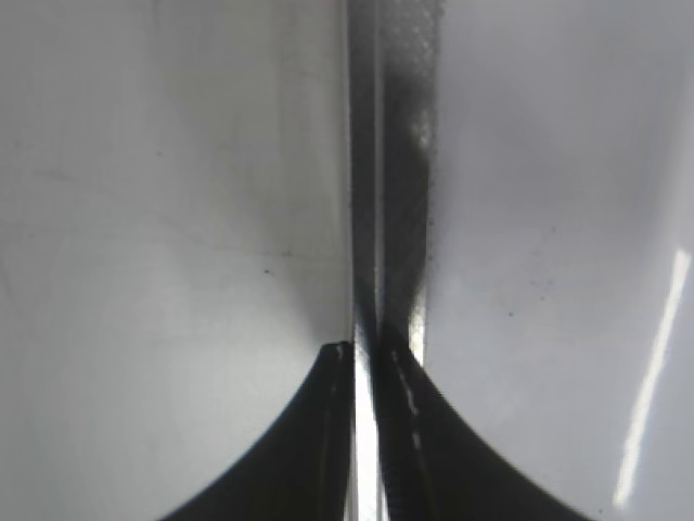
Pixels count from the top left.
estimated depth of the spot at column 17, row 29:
9.7 cm.
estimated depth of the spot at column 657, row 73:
10.3 cm.
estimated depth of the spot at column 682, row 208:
11.4 cm.
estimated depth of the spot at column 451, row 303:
12.1 cm.
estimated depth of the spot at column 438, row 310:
12.1 cm.
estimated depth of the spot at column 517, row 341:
12.5 cm.
